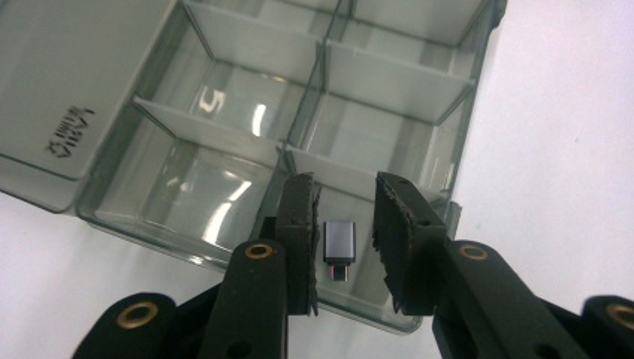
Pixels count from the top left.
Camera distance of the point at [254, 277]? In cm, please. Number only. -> 6.1
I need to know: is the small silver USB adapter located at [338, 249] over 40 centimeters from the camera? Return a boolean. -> false
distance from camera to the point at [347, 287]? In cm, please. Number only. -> 15.1
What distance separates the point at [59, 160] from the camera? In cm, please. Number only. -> 15.1
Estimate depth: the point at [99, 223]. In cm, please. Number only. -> 12.1
